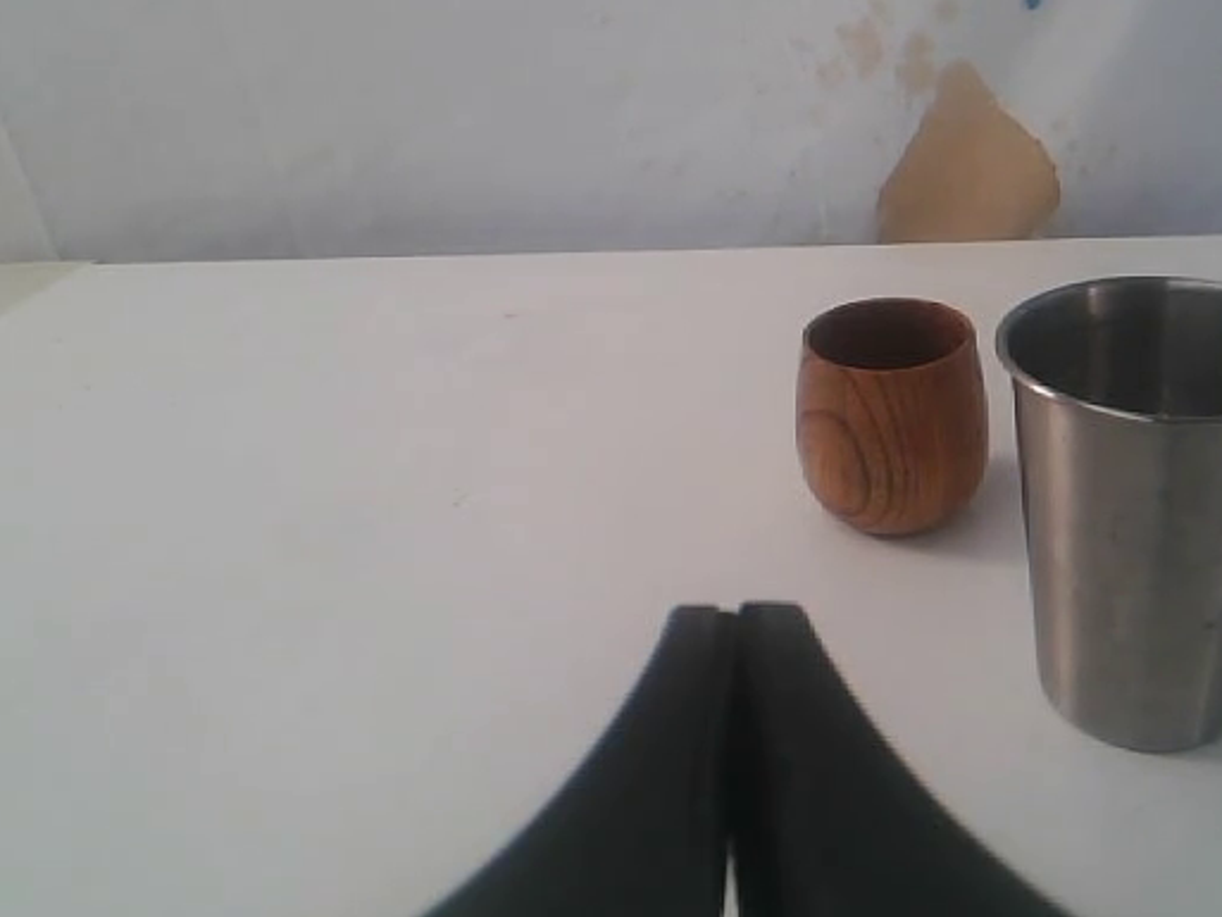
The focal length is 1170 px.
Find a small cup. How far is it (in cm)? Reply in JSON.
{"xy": [892, 422], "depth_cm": 42.1}
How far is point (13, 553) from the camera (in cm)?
49.6
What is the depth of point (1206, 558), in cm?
31.2
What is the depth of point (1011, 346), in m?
0.334
